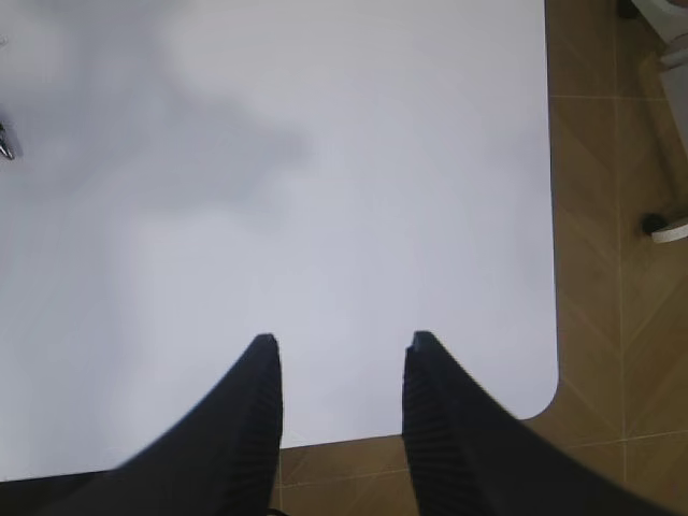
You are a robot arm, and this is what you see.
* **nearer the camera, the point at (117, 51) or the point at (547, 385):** The point at (117, 51)
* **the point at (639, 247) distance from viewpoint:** 46.6 in
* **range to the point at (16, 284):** 12.2 in
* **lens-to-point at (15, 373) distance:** 12.1 in
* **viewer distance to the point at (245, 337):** 13.3 in
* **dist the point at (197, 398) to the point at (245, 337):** 1.9 in
